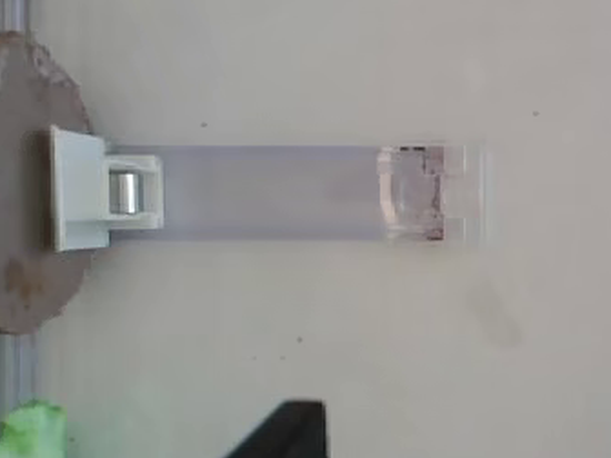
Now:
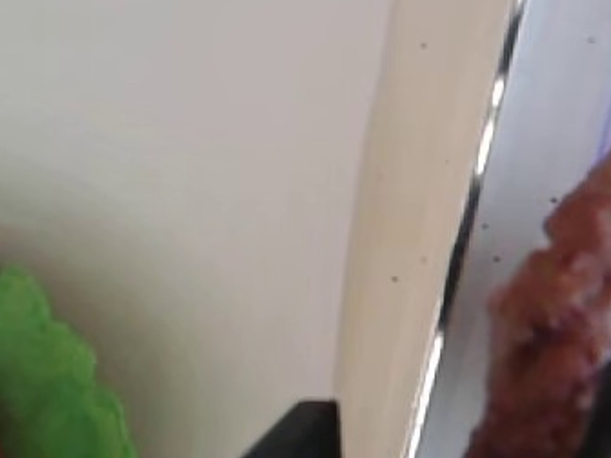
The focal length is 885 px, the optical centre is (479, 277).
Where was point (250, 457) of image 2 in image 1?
on the gripper
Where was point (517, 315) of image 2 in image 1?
out of view
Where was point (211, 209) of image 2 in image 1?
out of view
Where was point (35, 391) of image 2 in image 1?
out of view
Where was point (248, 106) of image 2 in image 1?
out of view
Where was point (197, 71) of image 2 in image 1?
out of view
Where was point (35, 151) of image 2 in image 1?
out of view
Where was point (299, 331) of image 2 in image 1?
out of view
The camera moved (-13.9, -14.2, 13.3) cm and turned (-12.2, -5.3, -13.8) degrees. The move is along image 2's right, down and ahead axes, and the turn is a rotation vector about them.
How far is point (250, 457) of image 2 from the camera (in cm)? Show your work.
In image 1: it moves with the camera, so can't triangulate
Estimated depth ≈ 10.0 cm
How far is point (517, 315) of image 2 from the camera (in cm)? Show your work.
In image 1: out of view, so can't triangulate
Estimated depth ≈ 9.8 cm
